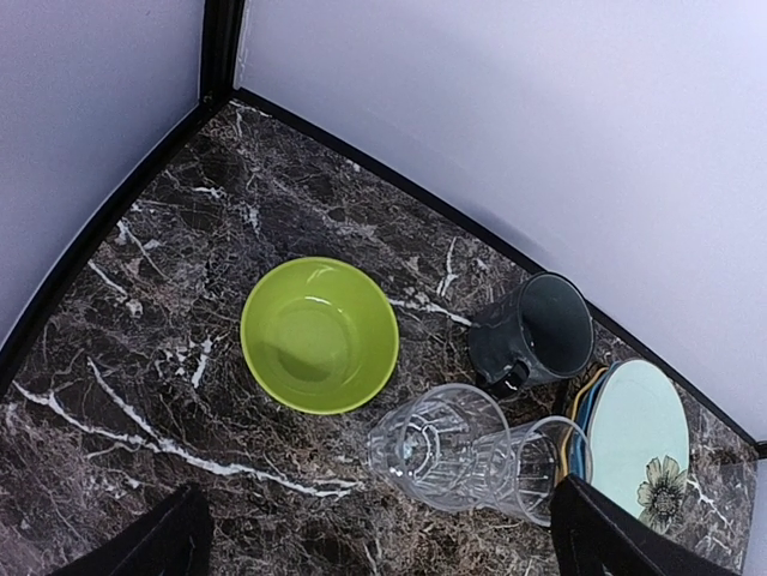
Horizontal move in the image needed to bring the dark grey mug to the lime-green bowl @ (318,327): left.
To reach the flower, the lime-green bowl @ (318,327) would have to move horizontally in the image, toward the right.
Sliding the dark grey mug over to the flower would move it in the image in this vertical direction: down.
In this shot, the vertical image direction of the lime-green bowl @ (318,327) with respect to the flower is up.
